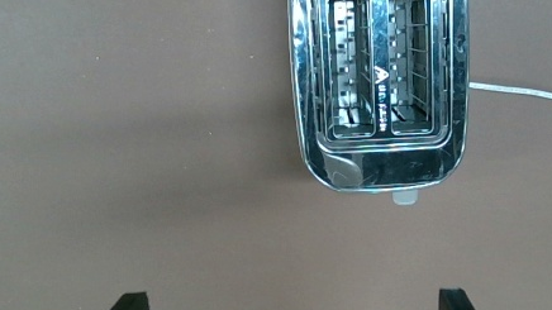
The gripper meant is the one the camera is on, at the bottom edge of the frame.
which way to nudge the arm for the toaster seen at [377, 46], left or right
right
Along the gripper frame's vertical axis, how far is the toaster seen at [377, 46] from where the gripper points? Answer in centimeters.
up: 9.4
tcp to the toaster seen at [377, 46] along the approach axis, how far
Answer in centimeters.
27.3
